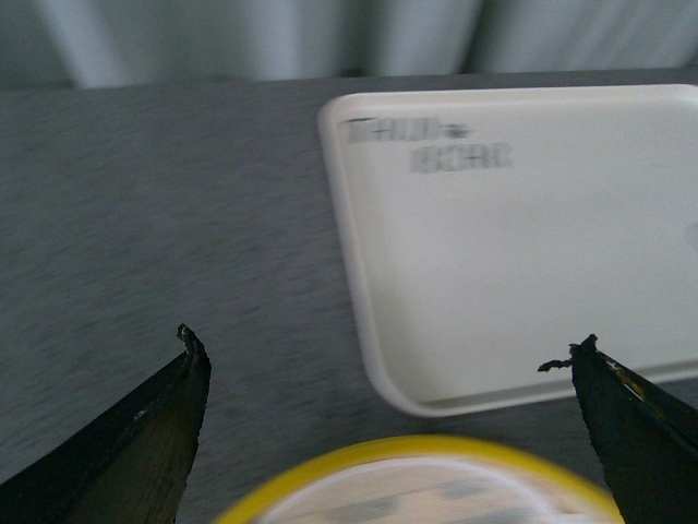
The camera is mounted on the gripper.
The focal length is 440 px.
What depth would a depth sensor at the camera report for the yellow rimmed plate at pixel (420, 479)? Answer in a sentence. I'd say 16.9 centimeters.
